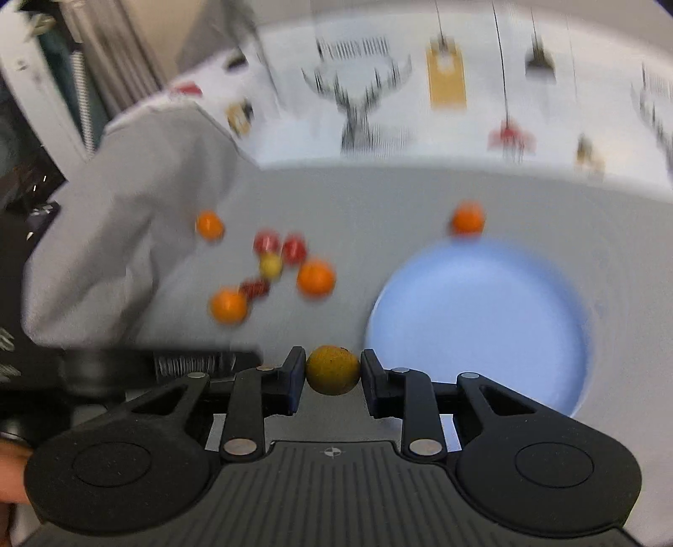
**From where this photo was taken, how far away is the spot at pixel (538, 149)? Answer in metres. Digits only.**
0.384

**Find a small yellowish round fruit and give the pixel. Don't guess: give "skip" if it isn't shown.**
(333, 369)

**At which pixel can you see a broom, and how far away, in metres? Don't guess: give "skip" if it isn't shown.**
skip

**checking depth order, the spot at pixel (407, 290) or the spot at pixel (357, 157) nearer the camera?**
spot at pixel (407, 290)

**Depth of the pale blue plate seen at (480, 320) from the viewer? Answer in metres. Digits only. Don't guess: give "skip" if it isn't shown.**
0.264

